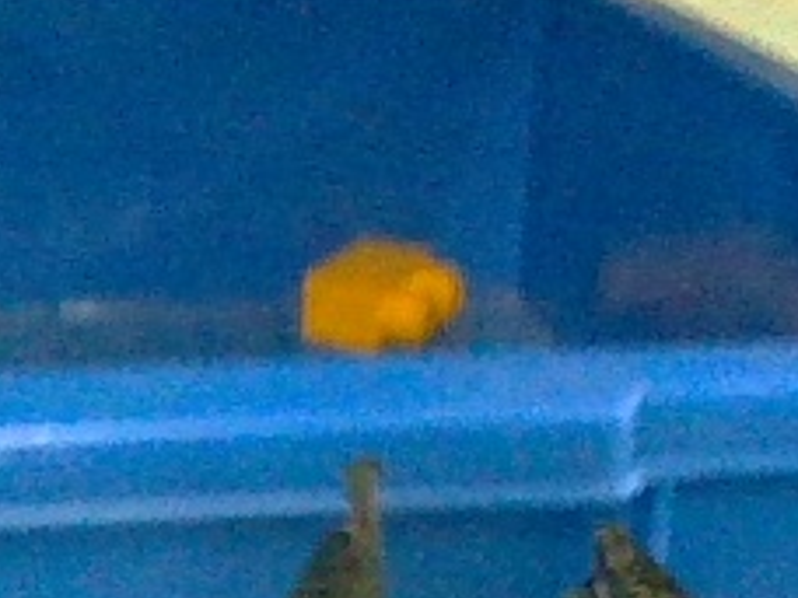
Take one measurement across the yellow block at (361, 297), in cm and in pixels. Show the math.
Actual size ≈ 7.5 cm
Opposite edges: (302, 297), (467, 297)
Size in pixels = 467 − 302 = 165 px
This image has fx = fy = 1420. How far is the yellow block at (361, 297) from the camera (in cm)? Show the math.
Depth = focal length × actual size / size in pixels = 1420 × 7.5 / 165 = 64.5 cm
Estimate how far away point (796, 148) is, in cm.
38.8
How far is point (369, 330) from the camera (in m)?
0.630
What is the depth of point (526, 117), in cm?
68.2
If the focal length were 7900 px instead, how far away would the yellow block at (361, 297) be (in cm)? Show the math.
Depth = focal length × actual size / size in pixels = 7900 × 7.5 / 165 = 359.1 cm
